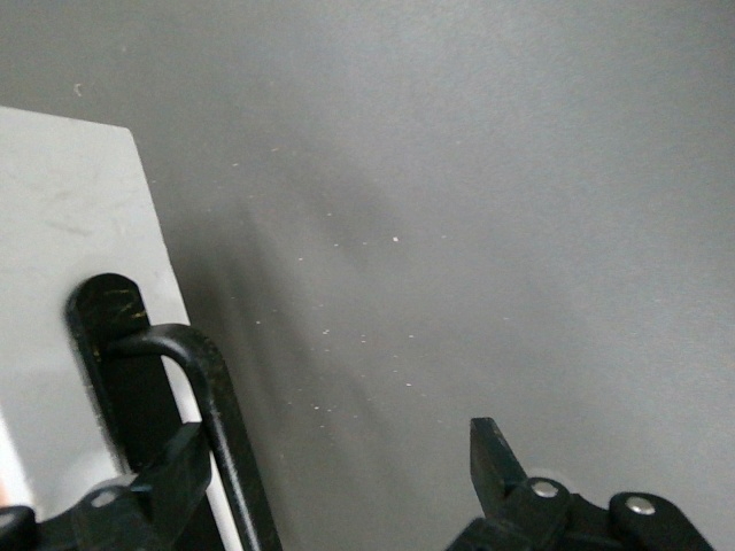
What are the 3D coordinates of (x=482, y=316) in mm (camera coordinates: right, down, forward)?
(66, 21, 265)

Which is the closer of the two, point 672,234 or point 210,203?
point 672,234

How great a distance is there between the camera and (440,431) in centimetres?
28.6

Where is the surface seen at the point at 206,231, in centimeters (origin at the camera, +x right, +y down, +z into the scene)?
(-11.0, -3.3, 29.6)

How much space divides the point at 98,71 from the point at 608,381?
373mm

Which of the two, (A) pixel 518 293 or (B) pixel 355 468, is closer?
(A) pixel 518 293

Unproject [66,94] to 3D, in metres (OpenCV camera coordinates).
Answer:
(-0.206, -0.126, 0.298)

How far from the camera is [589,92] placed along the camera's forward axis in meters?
0.23

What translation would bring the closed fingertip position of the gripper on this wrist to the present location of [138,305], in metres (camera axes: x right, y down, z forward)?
(-0.076, -0.053, 0.000)

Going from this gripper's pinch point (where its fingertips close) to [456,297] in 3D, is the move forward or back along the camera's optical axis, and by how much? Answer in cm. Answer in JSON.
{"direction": "forward", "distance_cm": 10.2}

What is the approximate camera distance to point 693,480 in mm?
255

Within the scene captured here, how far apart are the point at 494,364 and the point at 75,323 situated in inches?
8.46

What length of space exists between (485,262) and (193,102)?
206mm

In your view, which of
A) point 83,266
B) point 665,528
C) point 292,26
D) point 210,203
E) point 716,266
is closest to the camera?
point 665,528

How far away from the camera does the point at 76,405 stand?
0.14m

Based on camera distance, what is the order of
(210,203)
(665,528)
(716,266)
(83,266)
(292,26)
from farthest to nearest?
(210,203) > (292,26) > (716,266) > (83,266) > (665,528)

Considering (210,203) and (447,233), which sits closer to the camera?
(447,233)

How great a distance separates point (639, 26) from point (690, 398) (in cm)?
19.9

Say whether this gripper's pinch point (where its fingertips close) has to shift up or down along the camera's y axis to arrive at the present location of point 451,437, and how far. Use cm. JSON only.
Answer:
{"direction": "down", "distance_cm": 3.9}

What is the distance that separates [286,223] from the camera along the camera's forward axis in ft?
0.92

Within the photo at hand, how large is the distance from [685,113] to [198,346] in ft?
0.82

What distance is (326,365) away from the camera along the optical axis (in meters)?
0.29

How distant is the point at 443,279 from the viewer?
0.872 feet

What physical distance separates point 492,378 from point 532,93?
163 millimetres

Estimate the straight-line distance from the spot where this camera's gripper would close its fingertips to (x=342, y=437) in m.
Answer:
0.15

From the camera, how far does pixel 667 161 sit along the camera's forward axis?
226 millimetres

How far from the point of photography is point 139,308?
0.541 feet
